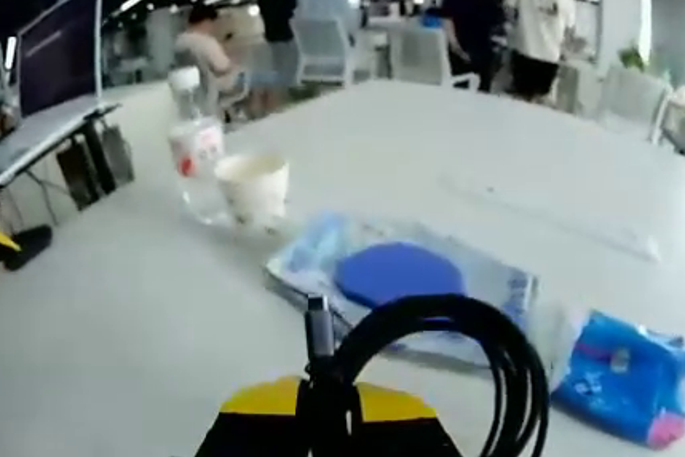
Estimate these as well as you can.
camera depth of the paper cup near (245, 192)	0.288 meters
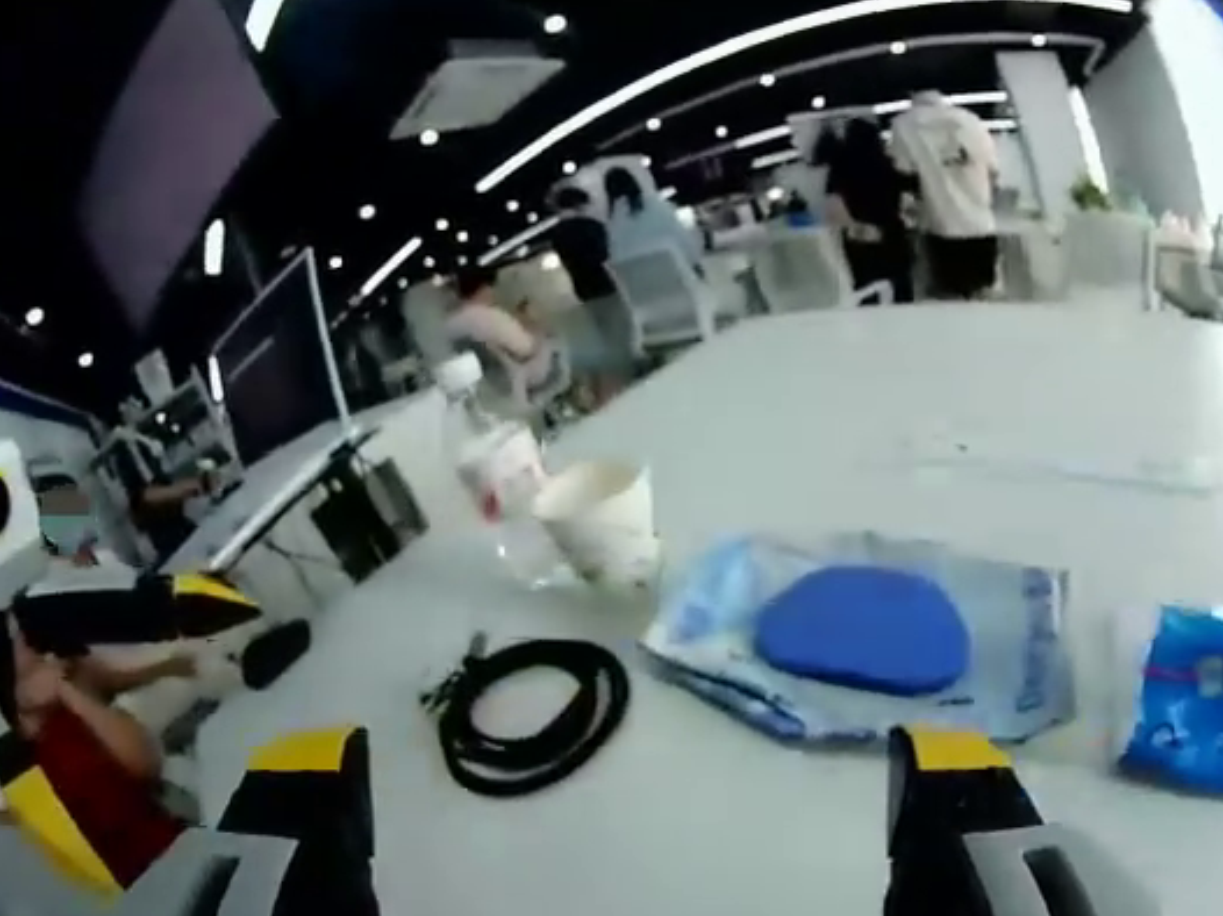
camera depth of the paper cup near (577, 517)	0.267 meters
